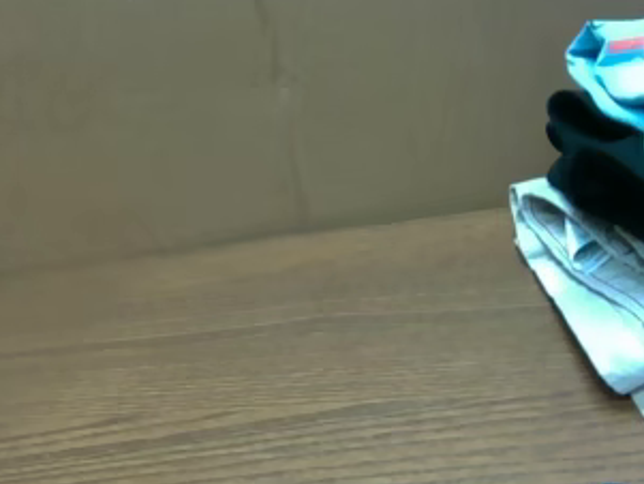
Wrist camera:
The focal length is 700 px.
Taking depth into account, pixel <279, 86> and pixel <636, 155> are 12 in apart.
Taking depth into account, pixel <270, 341> and pixel <251, 168> are 8 in apart.
Taking depth into account, pixel <262, 71> and pixel <557, 384> are 13 in apart.
